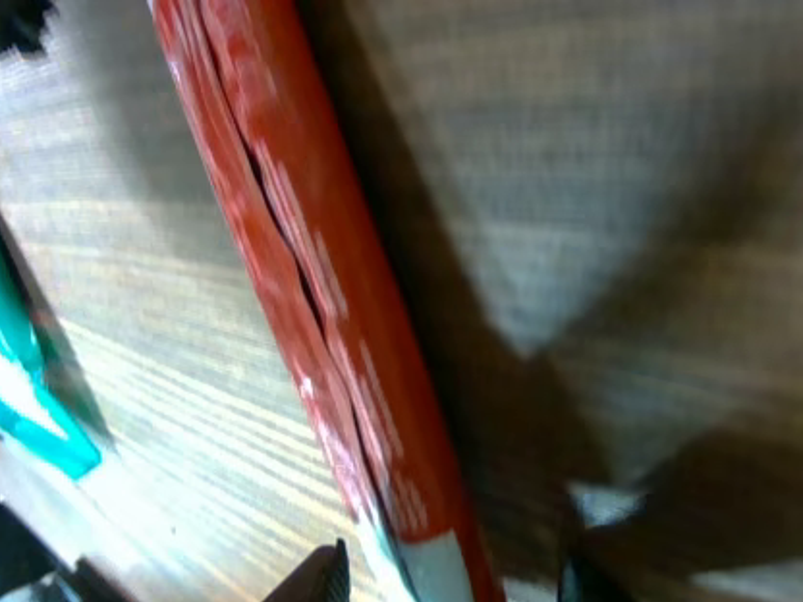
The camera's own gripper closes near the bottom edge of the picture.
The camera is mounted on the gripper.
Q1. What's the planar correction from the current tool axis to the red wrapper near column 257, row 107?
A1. In the gripper's frame, pointing the fingers straight at the red wrapper near column 257, row 107 calls for a shift of 2.5 centimeters left and 6.6 centimeters up.

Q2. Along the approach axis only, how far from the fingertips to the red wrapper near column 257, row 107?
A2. Measured along the approach axis, the fingertips are short of the red wrapper near column 257, row 107 by 1.3 centimeters.

